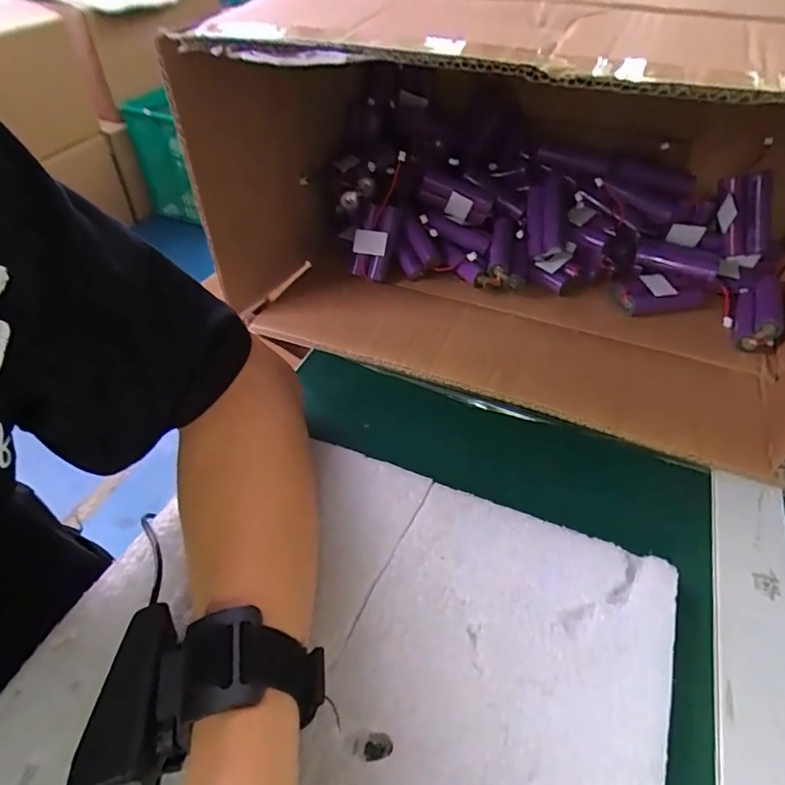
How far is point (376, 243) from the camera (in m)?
0.460
